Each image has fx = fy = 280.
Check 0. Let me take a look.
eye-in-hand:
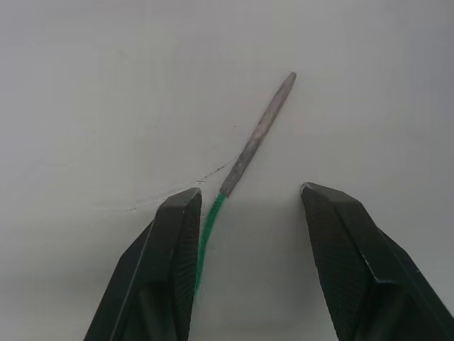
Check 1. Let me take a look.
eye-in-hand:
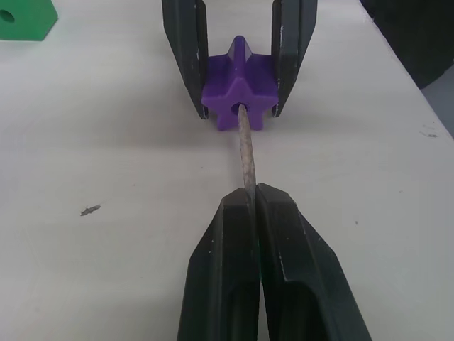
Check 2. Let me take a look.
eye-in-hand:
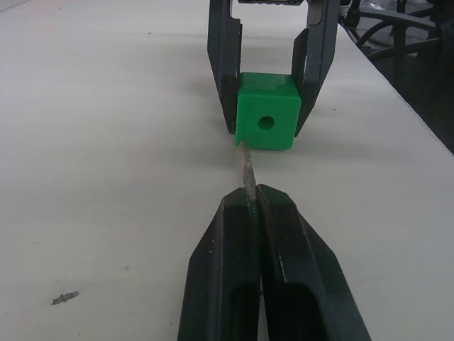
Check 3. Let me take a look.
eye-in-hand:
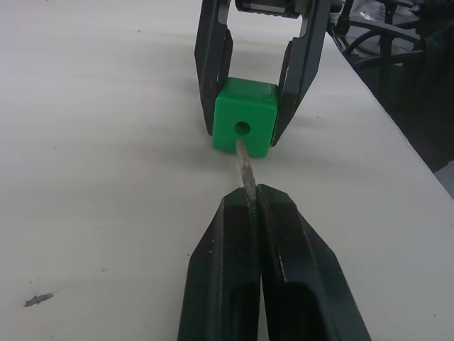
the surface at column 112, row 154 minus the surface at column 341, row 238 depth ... 1.0in
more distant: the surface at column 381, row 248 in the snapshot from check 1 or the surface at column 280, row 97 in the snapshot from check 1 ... The surface at column 280, row 97 in the snapshot from check 1
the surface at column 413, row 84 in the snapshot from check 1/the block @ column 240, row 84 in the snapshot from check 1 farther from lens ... The surface at column 413, row 84 in the snapshot from check 1
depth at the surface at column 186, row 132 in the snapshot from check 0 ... 4.2in
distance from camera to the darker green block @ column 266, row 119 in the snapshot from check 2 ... 5.1in
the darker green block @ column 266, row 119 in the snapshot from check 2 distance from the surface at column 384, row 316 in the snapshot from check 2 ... 3.5in
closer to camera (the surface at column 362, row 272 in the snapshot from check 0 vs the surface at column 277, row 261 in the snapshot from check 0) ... The surface at column 362, row 272 in the snapshot from check 0
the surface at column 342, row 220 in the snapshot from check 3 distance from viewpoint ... 4.5in
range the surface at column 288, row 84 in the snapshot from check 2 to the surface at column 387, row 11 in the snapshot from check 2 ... 37.5in
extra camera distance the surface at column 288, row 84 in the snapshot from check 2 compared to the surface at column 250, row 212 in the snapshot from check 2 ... 2.0in
